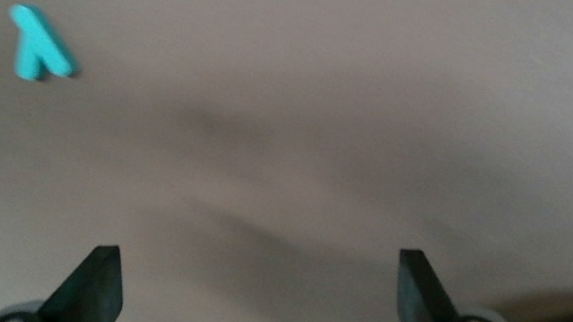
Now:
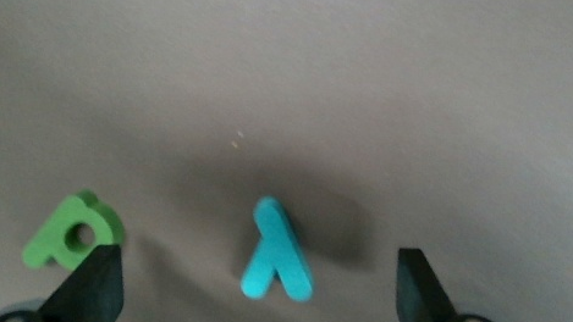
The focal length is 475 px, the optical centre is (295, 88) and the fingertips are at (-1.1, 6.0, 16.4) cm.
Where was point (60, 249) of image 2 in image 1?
out of view
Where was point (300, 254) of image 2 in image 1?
[56, 42]
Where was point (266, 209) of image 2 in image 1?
[19, 7]
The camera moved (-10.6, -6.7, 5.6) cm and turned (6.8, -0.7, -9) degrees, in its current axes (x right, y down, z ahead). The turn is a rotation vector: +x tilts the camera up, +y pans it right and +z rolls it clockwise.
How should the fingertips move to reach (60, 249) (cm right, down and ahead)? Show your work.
Same point in image 1: out of view, so can't triangulate
Depth ≈ 16.2 cm
Right of the camera = (x − centre x) × depth / focal length = (60 − 295) × 16.2 / 475 = -8.0 cm
Down from the camera = (y − centre y) × depth / focal length = (249 − 88) × 16.2 / 475 = 5.5 cm
From the fingertips = (right, down, depth) − fingertips = (-8.0, 5.5, 16.2) − (-1.1, 6.0, 16.4) = (-6.9, -0.5, -0.2) cm
If I closed now, would that point be between the fingertips? no
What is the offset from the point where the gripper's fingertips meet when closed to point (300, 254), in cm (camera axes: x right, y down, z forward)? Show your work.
Same point in image 1: (56, 42)
Lens distortion: small
Without the rotation = (56, 42) rotated by (-6.8, 0.7, 9) degrees = (71, 63)
Disparity in x = 71 − 300 = -229 px
Pixels from centre = 71 − 295 = -224 px
Depth = (focal length × move right − pixels from centre × move ahead) / disparity = (475 × (-10.6) − (-224) × 5.6) / (-229) = (-5035 − (-1254.4)) / (-229) = -3780.6 / (-229) = 16.5 cm
Right of the camera = (x − centre x) × depth / focal length = (300 − 295) × 16.5 / 475 = 0.2 cm
Down from the camera = (y − centre y) × depth / focal length = (254 − 88) × 16.5 / 475 = 5.8 cm
From the fingertips = (right, down, depth) − fingertips = (0.2, 5.8, 16.5) − (-1.1, 6.0, 16.4) = (1.3, -0.2, 0.1) cm
If I closed now, would that point be between the fingertips? yes
